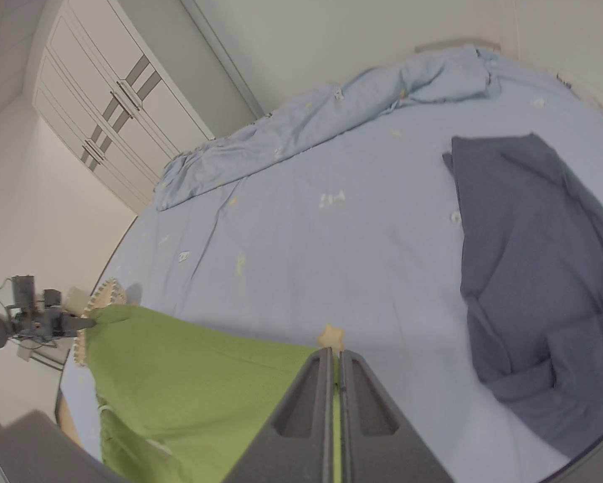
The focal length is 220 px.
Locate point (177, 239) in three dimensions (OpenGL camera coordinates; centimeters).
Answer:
(-37.2, 0.6, -61.5)

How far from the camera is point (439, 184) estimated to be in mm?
284

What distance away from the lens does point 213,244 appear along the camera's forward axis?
1.586 feet

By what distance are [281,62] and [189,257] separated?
1.388 metres

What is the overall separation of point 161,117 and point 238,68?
0.615 meters

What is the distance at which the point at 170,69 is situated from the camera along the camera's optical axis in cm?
89.7

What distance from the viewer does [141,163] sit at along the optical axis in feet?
4.731

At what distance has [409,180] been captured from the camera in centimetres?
31.7

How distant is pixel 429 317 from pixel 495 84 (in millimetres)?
612

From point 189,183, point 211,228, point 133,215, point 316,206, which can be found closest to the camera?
point 316,206

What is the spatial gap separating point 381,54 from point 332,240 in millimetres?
1383

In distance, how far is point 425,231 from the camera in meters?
0.253

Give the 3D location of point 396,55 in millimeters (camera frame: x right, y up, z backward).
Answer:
(533, 1129, -978)

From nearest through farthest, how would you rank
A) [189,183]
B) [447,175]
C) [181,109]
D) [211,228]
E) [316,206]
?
[447,175] < [316,206] < [211,228] < [189,183] < [181,109]

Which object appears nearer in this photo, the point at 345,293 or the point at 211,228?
the point at 345,293

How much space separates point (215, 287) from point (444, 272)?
0.367 m

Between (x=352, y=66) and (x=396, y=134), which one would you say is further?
(x=352, y=66)

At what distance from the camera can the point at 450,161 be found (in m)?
0.289

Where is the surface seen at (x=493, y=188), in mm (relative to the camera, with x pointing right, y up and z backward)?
(259, 74, -222)

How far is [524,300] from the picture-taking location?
5.42 inches

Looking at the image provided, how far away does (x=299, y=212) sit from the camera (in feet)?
1.310

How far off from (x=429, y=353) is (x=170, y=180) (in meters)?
1.167

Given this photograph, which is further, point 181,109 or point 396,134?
point 181,109
